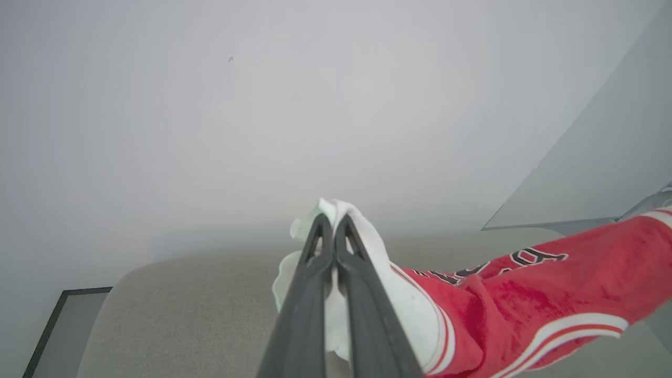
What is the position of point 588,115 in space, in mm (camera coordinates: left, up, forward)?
(-560, 148, 550)

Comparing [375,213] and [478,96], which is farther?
[375,213]

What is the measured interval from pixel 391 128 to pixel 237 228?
17.60 inches

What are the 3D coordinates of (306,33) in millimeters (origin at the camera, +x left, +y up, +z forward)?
(40, 213, 369)

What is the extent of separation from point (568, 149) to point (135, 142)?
0.947 meters

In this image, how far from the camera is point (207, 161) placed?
0.507m

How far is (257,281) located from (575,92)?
728 millimetres

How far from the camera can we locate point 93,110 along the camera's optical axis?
0.414m

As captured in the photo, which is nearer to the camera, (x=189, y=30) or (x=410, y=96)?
(x=189, y=30)

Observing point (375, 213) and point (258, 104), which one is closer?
point (258, 104)

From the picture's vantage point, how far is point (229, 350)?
39.0cm

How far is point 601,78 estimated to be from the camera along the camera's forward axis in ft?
1.608

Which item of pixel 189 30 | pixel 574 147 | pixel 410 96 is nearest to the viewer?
pixel 189 30

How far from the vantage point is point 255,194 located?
582mm

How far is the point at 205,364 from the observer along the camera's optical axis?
1.221ft

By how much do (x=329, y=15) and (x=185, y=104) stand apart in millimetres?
267

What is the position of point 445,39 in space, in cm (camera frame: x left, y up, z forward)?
(-17.4, 22.4, 40.1)

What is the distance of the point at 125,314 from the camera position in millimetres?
407

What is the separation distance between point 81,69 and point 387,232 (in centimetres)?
72.2

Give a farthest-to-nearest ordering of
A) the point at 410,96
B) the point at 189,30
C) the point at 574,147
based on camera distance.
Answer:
the point at 574,147
the point at 410,96
the point at 189,30

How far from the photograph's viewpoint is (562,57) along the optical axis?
0.448 metres

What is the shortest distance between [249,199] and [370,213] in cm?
30.3

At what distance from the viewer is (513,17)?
392 millimetres
